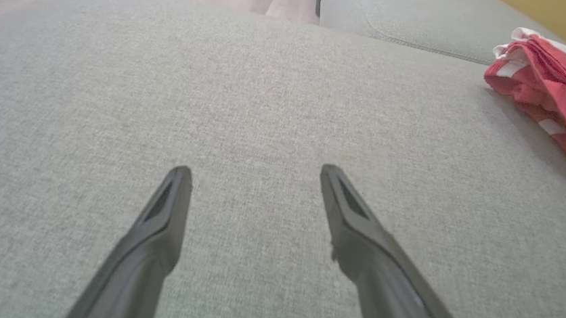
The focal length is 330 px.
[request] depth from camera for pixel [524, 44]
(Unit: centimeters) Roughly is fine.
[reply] 28 centimeters, roughly.
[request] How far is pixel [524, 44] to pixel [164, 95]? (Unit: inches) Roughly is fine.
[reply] I get 11 inches.
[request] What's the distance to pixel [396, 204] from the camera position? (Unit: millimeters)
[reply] About 201 millimeters from the camera.
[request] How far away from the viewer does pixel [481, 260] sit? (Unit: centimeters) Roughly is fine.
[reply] The depth is 19 centimeters.
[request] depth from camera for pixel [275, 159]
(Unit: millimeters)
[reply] Its depth is about 207 millimeters.
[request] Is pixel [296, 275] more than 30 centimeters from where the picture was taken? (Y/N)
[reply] N
